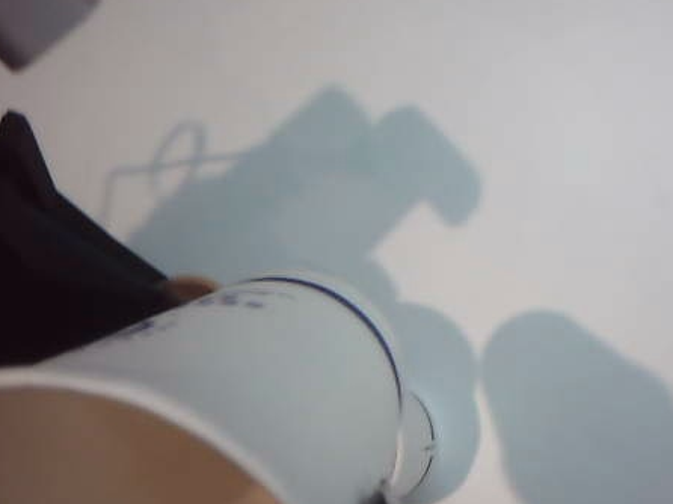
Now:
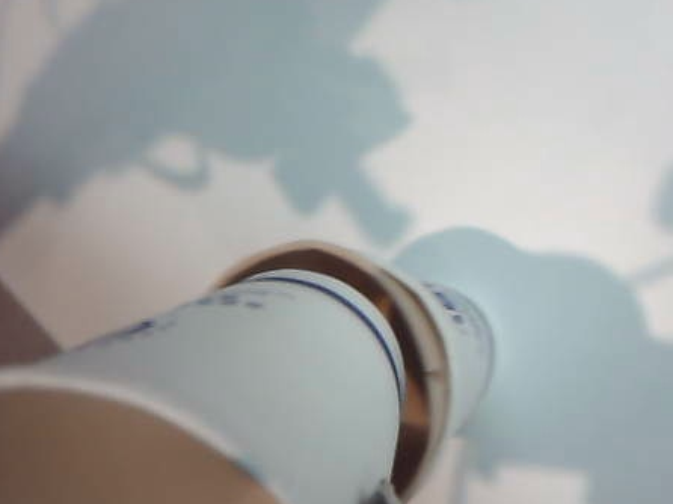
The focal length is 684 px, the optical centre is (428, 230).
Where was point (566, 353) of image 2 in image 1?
[487, 427]
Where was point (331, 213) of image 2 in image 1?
hidden
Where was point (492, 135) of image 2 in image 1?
[432, 267]
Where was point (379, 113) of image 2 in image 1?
[351, 253]
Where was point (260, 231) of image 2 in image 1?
hidden
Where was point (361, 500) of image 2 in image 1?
on the gripper
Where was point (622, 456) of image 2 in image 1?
out of view
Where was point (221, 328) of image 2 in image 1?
on the gripper
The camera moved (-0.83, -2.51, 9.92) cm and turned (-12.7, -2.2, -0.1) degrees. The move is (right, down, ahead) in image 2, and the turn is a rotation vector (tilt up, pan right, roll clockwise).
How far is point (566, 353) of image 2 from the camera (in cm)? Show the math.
Match in image 1: (487, 427)
Lens distortion: small
With the camera's turn undone = (487, 427) rotated by (12.7, 2.2, 0.1) degrees = (511, 271)
Disparity in y = 271 - 353 = -82 px
Pixels from centre = 271 - 230 = 41 px
Depth = (focal length * move down - pixels from centre * move ahead) / disparity = (684 * (-2.51) - 41 * 9.92) / (-82) = (-1716.84 - 406.72) / (-82) = -2123.56 / (-82) = 25.9 cm
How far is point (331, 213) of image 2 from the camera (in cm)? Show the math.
Match in image 1: hidden, so can't triangulate
Depth ≈ 29.0 cm
